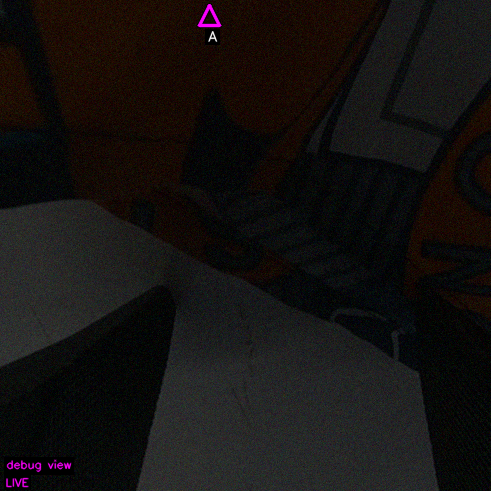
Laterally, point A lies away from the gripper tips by 0.9 centimeters to the left.
